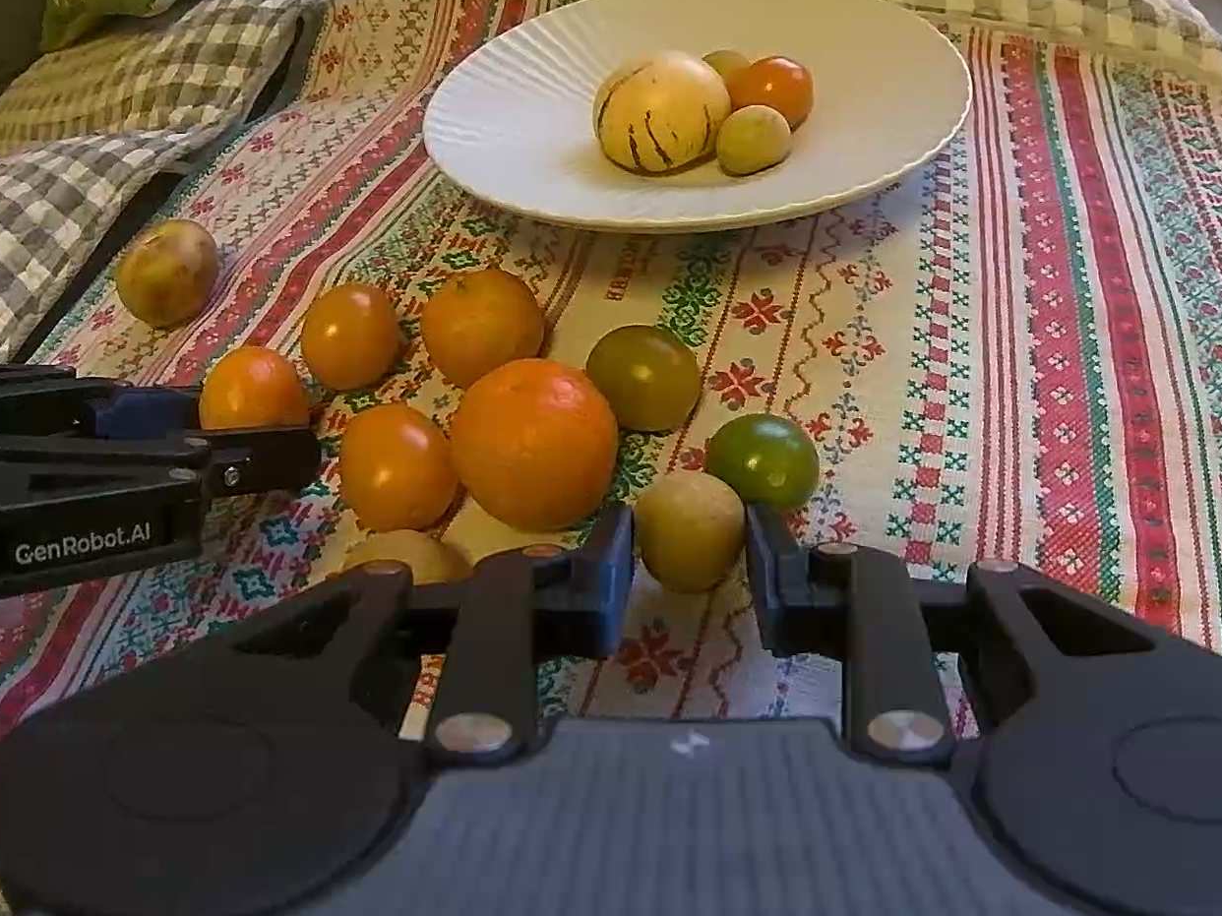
### To focus on the orange round fruit seen at (x=532, y=437) instead of the small yellow-green fruit seen at (x=756, y=135), should a photographer set the lens nearer or farther?
A. farther B. nearer
B. nearer

### If the arm slides the orange tomato seen at (x=396, y=463) to the left in the image, does that move it toward or away from the small yellow-green fruit seen at (x=756, y=135)?
A. away from B. toward
A. away from

### If the small yellow-green fruit seen at (x=756, y=135) gets picked up only if it is not closer to the camera than the orange round fruit seen at (x=532, y=437), does the small yellow-green fruit seen at (x=756, y=135) get picked up?
A. yes B. no
A. yes

### Sweeping your eyes across this photo in one direction, from which side, right or left, should you start so that the orange tomato seen at (x=396, y=463) is seen before the small yellow-green fruit seen at (x=756, y=135)?
A. right B. left
B. left

